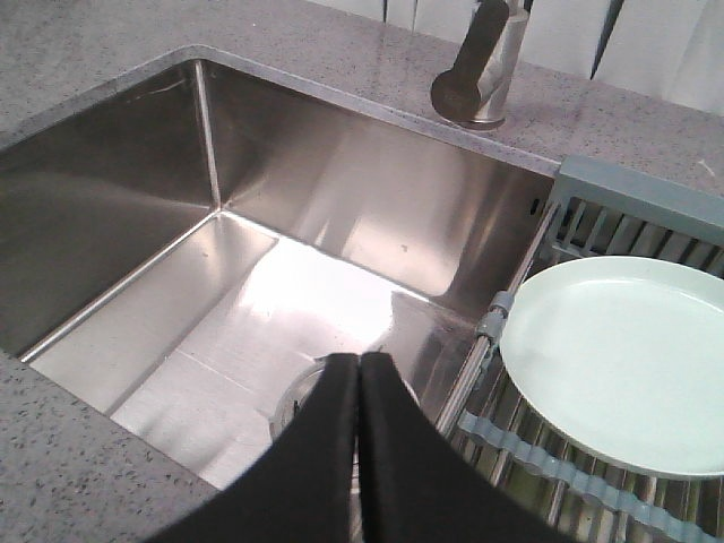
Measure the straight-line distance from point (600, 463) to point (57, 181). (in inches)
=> 18.4 inches
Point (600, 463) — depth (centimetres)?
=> 33.0 centimetres
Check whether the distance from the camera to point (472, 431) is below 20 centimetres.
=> No
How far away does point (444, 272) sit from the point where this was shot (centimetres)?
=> 57.1 centimetres
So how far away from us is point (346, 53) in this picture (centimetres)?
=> 57.9 centimetres
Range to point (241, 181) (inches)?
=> 25.5 inches
